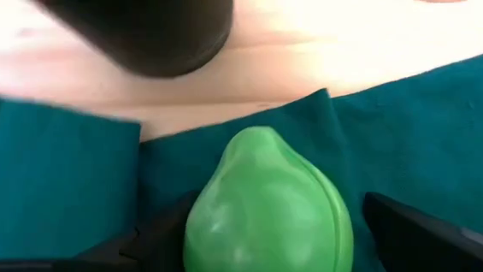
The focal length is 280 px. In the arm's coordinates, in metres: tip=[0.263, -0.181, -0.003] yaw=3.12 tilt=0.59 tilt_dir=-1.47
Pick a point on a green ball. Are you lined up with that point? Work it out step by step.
Green ball: at (268, 231)
Going straight down, the gripper lands at: (279, 203)
Offset right in the picture ≈ -0.004 m
Offset up in the picture ≈ -0.009 m
Picture right, in the arm's axes = (cos(yaw), sin(yaw)) = (cos(3.12), sin(3.12)) = (-1.000, 0.022)
Picture up, in the arm's axes = (-sin(yaw), cos(yaw)) = (-0.022, -1.000)
Move = offset right · picture right + offset up · picture up = -0.004 · (-1.000, 0.022) + (-0.009) · (-0.022, -1.000) = (0.004, 0.009) m
New position = tip + move = (0.263, -0.181) + (0.004, 0.009) = (0.267, -0.172) m
Length of the move = √(0.004² + 0.009²) = 0.010 m
Lined up (within 0.02 m)? 0.010 < 0.02, so yes
